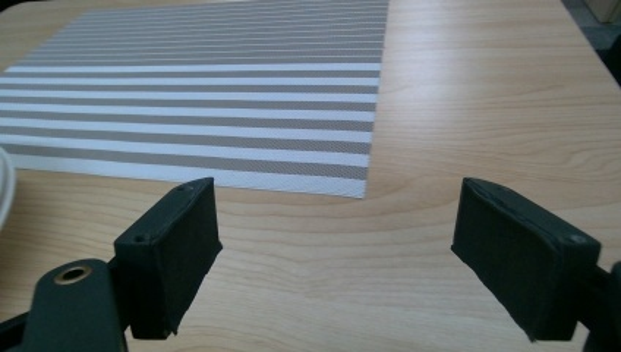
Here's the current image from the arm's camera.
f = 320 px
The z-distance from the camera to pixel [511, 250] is 73 millimeters.
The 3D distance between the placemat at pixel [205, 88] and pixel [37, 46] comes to 303 millimeters.
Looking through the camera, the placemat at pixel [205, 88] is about 304 millimeters away.
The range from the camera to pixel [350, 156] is 227 millimeters.
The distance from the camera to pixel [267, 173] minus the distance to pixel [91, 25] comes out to -216 millimeters.
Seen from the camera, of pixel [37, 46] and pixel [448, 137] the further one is pixel [37, 46].
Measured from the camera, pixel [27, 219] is 231 millimeters away.
